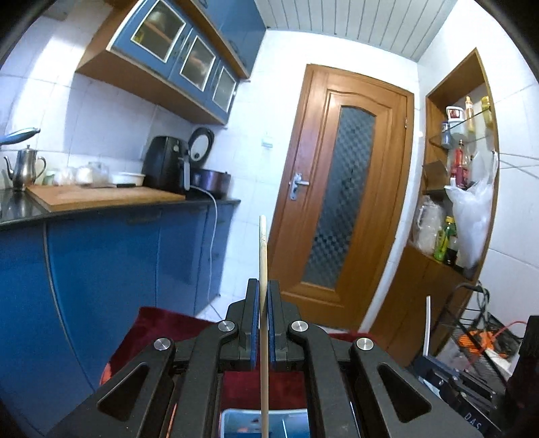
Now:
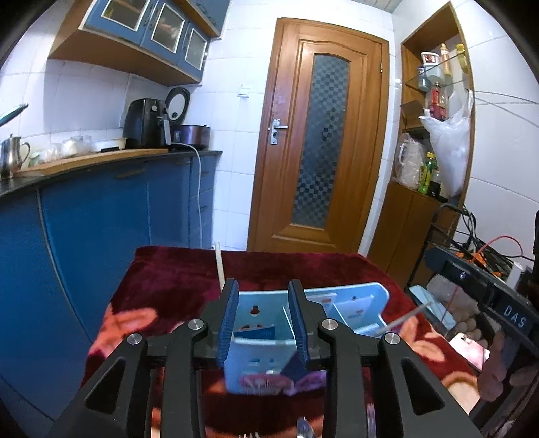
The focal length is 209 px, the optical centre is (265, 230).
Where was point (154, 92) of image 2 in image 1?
[179, 128]
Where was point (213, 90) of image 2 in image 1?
[238, 134]
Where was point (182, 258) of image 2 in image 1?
[187, 329]
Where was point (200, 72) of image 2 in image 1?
[226, 114]
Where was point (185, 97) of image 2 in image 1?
[209, 139]
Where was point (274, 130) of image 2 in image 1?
[294, 185]
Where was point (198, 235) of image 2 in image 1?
[207, 282]
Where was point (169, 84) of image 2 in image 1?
[195, 122]
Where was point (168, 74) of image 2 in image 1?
[194, 112]
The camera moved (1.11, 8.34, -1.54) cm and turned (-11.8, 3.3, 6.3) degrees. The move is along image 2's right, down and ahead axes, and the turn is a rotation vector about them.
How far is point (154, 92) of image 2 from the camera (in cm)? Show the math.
Same point in image 1: (179, 128)
Lens distortion: too large to triangulate
Depth by eye ≈ 108.9 cm
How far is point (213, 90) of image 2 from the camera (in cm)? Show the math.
Same point in image 1: (238, 134)
Lens distortion: too large to triangulate
Depth by eye ≈ 122.1 cm
